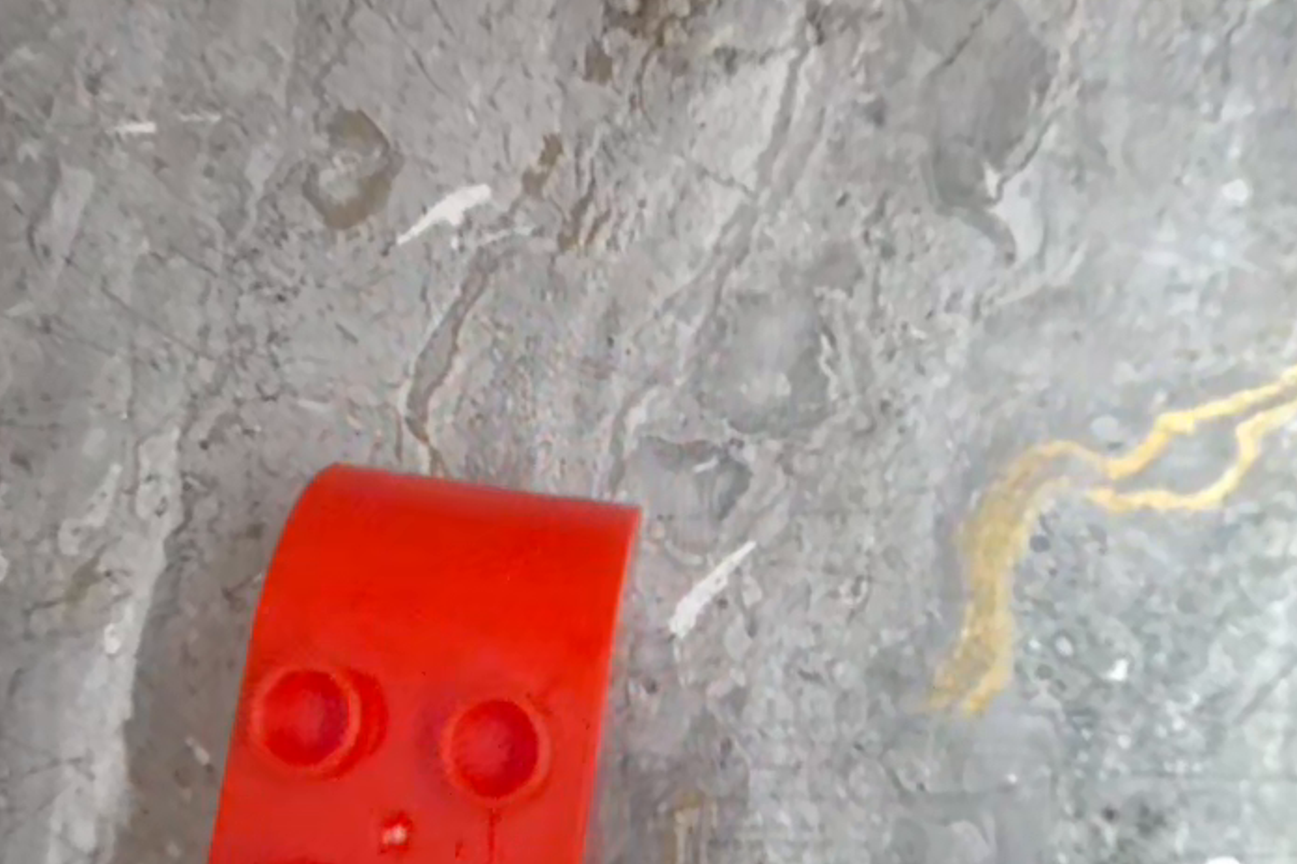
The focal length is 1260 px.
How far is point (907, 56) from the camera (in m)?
0.16
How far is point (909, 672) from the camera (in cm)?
14.4
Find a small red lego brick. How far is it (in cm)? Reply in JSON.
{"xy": [400, 844], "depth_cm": 11.1}
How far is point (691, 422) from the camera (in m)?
0.15
